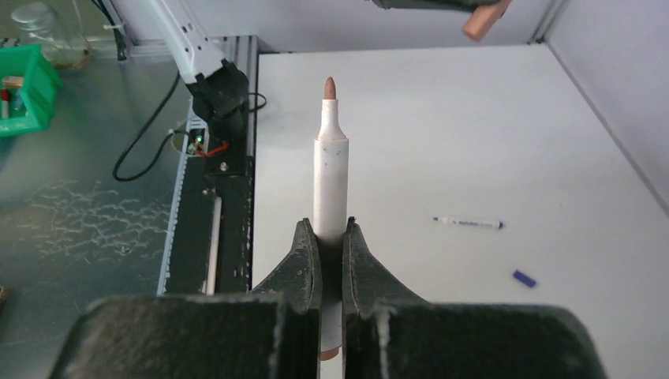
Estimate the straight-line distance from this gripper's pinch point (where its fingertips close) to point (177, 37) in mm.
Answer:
462

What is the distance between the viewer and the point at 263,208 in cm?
56.4

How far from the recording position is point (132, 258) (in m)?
0.506

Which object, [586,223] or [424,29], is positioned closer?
[586,223]

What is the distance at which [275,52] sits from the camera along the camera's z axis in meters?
0.862

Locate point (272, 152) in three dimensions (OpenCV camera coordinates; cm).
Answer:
(-11.9, -6.8, 62.8)

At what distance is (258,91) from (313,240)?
661 millimetres

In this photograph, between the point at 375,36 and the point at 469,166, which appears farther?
the point at 375,36

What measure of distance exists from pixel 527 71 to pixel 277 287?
884 mm

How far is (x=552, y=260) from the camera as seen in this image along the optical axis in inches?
20.71

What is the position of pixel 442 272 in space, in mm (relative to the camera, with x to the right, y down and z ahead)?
(159, 125, 512)

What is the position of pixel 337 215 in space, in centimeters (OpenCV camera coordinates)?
(0.0, 0.9, 12.3)

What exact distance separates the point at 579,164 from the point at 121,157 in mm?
844

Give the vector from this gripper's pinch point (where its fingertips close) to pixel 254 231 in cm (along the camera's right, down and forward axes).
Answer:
(-13.0, 5.0, 39.2)

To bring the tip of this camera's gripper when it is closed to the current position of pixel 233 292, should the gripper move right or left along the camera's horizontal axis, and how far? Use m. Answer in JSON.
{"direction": "left", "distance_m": 0.147}

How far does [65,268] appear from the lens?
1.627ft

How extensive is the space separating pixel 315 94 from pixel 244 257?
0.374 metres

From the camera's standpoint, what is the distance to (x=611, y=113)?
2.276ft

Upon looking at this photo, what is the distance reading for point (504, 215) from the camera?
0.568 metres

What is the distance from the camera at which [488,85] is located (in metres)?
0.748

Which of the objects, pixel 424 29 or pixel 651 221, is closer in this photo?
pixel 651 221

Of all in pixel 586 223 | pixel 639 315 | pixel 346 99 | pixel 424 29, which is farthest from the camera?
pixel 424 29

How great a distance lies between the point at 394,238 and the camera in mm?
541

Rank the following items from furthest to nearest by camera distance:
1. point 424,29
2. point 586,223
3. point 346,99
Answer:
point 424,29 > point 346,99 > point 586,223

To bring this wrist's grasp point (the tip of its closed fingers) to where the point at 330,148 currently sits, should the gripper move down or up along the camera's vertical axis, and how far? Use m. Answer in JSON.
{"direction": "up", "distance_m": 0.031}

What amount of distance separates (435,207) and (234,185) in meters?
0.343

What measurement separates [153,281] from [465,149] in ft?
1.880
